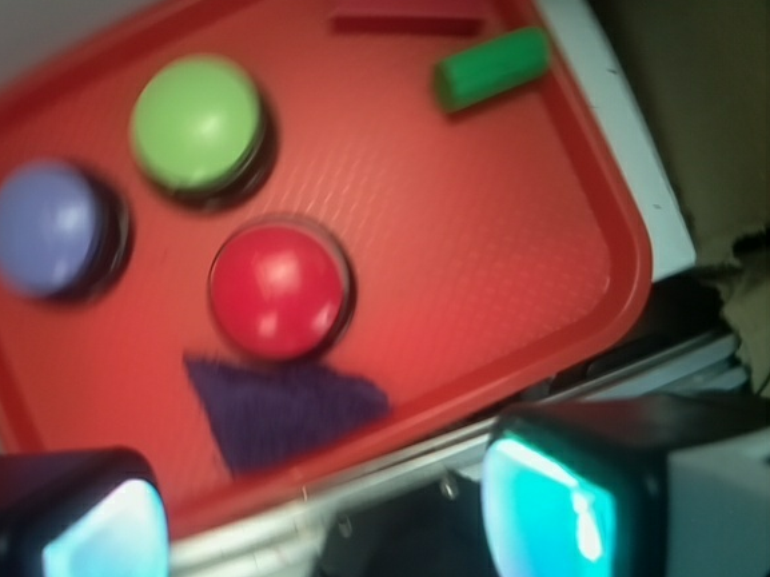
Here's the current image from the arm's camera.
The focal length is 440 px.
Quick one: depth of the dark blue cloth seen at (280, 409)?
10.0 in
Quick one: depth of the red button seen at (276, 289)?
9.3 in
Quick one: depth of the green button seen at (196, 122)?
9.5 in
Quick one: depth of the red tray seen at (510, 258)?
10.4 in
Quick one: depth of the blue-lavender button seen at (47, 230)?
9.8 in
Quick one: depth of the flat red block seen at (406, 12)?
10.1 in
